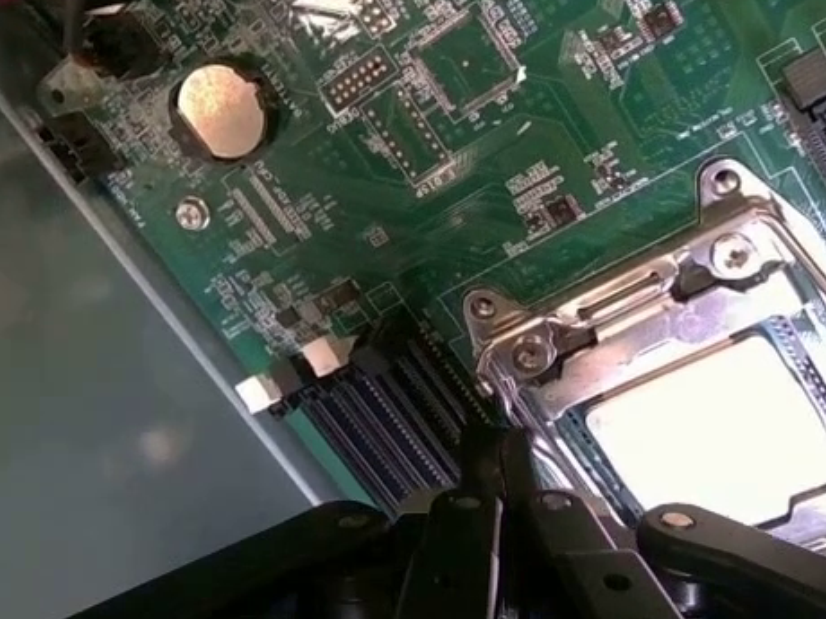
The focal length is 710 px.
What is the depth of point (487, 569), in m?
0.087
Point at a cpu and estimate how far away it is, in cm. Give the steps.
Pixel: (726, 426)
Endpoints: (632, 493), (804, 392)
Apparent span = √((804 − 632)² + (493 − 392)²) = 199 px
Physical span ≈ 4.2 cm
Depth = focal length × physical span / apparent span = 710 × 4.2 / 199 = 15.0 cm
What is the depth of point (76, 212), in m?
0.160
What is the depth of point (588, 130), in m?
0.138
